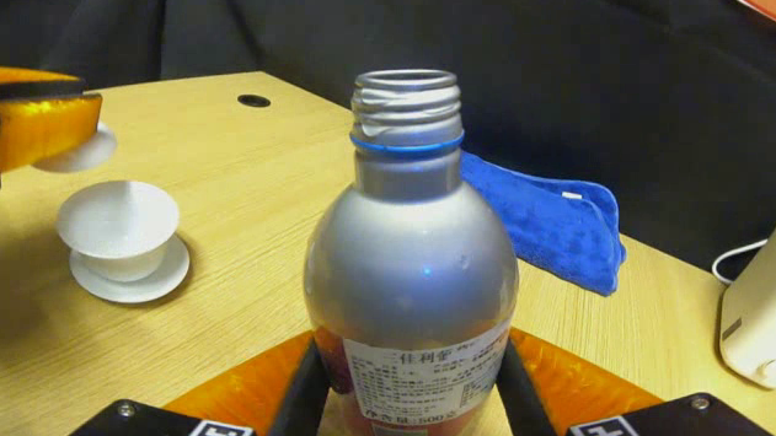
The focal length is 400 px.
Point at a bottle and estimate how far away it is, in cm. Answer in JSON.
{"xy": [411, 264], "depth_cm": 8.7}
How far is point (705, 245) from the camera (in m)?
0.435
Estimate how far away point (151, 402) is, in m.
0.150
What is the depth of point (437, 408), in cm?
10.0
